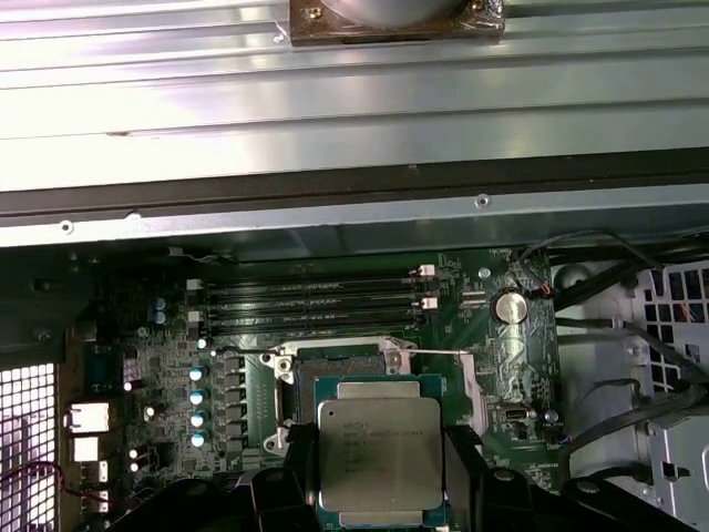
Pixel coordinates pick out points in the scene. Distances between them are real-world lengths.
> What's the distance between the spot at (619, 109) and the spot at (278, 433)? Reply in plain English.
Roughly 0.332m.
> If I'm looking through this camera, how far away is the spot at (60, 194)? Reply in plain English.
It's about 0.144m away.
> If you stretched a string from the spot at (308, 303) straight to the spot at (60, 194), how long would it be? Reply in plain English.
Best guess: 0.166m.
